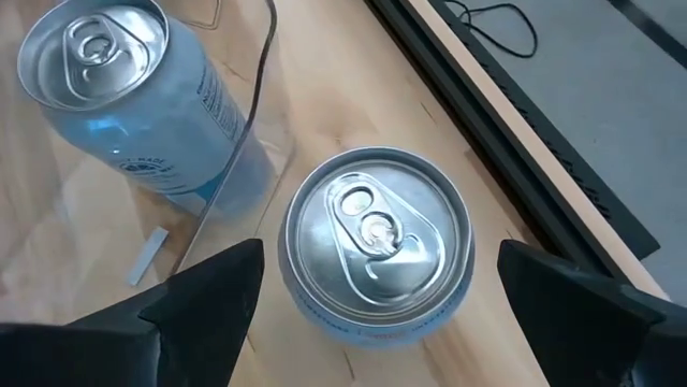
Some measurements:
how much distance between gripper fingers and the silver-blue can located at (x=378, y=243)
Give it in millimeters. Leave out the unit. 12
